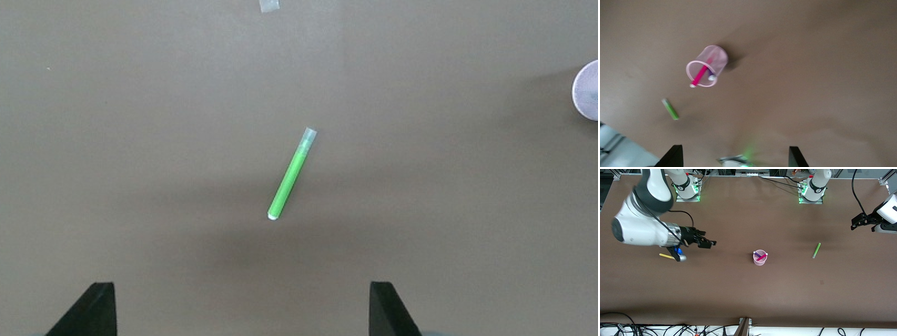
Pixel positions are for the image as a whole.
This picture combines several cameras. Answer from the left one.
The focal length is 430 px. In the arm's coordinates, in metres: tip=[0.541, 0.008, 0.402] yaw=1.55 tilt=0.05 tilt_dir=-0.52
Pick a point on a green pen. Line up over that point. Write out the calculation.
Green pen: at (291, 175)
Spot straight below the gripper: (270, 135)
Gap right in the image ≈ 0.026 m
Gap up in the image ≈ -0.051 m
Image right, in the arm's axes = (cos(yaw), sin(yaw)) = (cos(1.55), sin(1.55)) = (0.021, 1.000)
Image up, in the arm's axes = (-sin(yaw), cos(yaw)) = (-1.000, 0.021)
Move = gap right * image right + gap up * image up = 0.026 * (0.021, 1.000) + (-0.051) * (-1.000, 0.021) = (0.052, 0.025) m
New position = tip + move = (0.541, 0.008) + (0.052, 0.025) = (0.593, 0.033) m
Distance to move = sqrt(0.052^2 + 0.025^2) = 0.058 m
Lined up before moving (within 0.02 m)? 0.058 >= 0.02, so no
